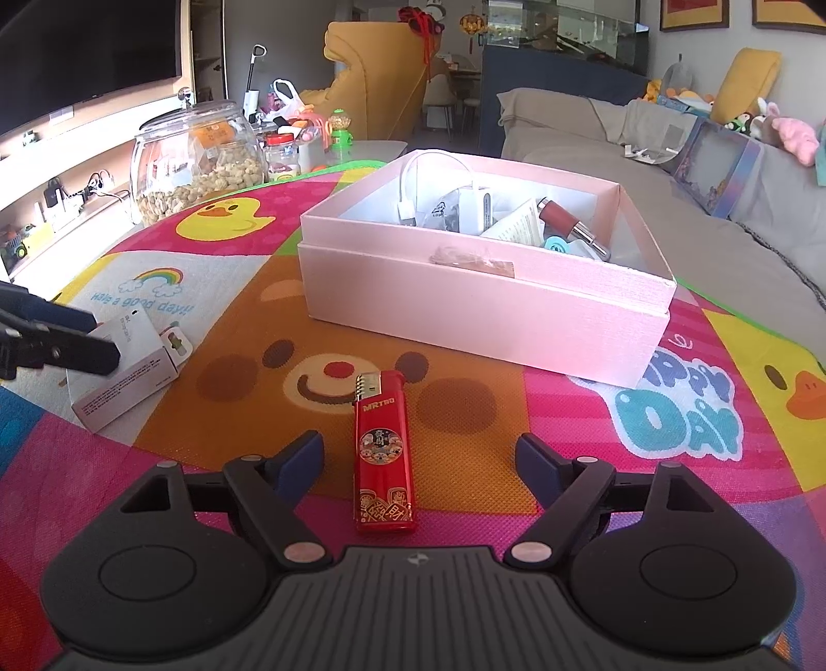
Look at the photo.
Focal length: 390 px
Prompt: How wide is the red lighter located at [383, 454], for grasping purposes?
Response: 0.022 m

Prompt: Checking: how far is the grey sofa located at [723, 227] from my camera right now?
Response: 0.669 m

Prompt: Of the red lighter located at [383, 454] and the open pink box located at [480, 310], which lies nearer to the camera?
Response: the red lighter

